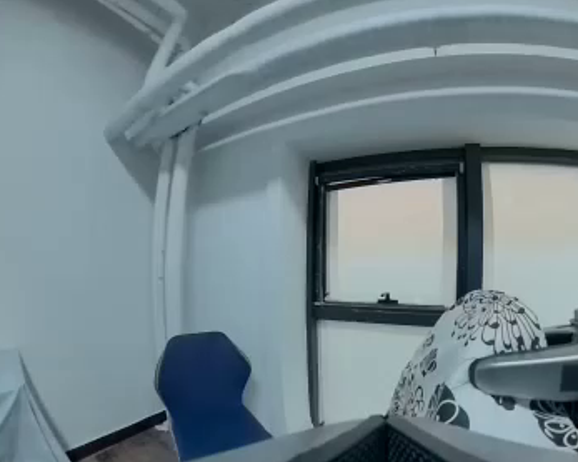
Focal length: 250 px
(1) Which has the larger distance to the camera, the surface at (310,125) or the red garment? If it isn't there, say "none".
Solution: none
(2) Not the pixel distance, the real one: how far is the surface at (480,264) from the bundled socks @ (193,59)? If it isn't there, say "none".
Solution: none
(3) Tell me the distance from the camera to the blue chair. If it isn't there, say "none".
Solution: 112 cm
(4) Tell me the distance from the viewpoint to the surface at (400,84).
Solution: 107 cm
